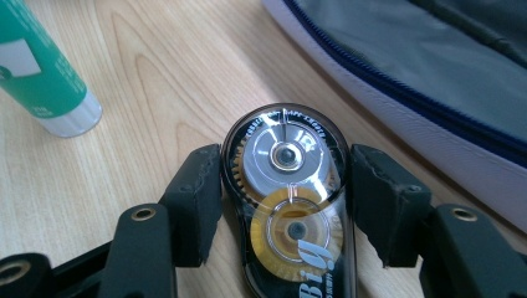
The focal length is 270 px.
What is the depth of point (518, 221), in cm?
9.4
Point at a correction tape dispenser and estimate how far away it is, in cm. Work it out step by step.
Position in the image: (290, 205)
Edge pixels: (235, 207), (350, 197)
Size in the image = √((350 − 235)² + (207 − 197)²) = 115 px
True size ≈ 3.7 cm
Distance from the camera = focal length × true size ÷ size in the image = 270 × 3.7 ÷ 115 = 8.7 cm
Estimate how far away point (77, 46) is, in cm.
16.1
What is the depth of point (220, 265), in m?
0.098
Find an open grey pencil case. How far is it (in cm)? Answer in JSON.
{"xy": [435, 68], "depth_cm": 14.1}
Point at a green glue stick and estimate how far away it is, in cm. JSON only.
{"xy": [42, 75], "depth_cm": 10.0}
